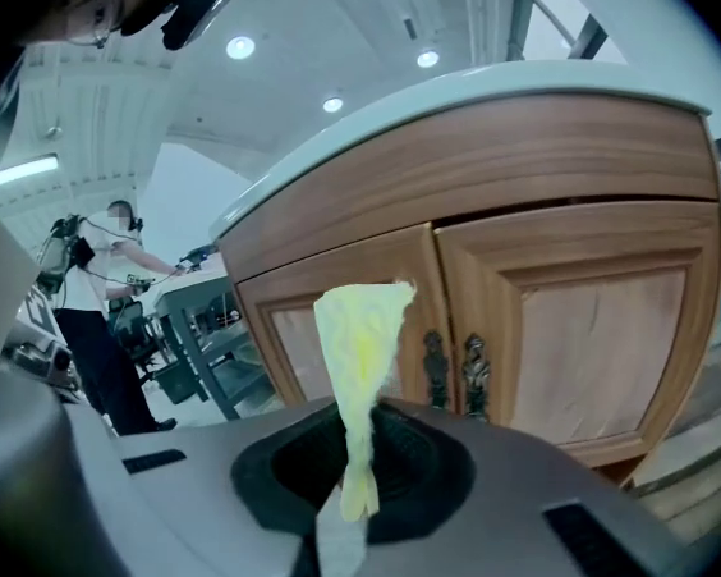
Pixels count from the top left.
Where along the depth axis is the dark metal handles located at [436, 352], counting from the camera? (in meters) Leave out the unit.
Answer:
0.143
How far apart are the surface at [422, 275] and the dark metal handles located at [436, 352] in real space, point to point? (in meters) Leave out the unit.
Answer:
0.063
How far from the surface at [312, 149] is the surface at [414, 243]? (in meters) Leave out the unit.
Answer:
0.115
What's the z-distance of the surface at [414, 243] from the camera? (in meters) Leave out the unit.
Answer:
0.130
